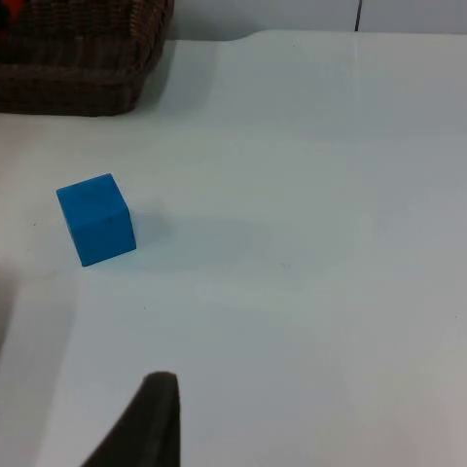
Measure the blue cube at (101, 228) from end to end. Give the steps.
Real size ≈ 6.8 cm
Opposite edges: (85, 181), (111, 257)
Size in pixels = √((111 - 85)² + (257 - 181)²) = 80 px
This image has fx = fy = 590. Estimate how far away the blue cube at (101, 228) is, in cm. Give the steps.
Depth = focal length · real size / size in pixels = 590 · 6.8 / 80 = 50.1 cm
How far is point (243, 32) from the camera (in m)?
0.745
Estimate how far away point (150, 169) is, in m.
0.580
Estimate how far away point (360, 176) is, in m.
0.562
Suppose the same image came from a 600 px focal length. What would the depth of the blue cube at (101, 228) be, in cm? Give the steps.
Depth = focal length · real size / size in pixels = 600 · 6.8 / 80 = 51.0 cm
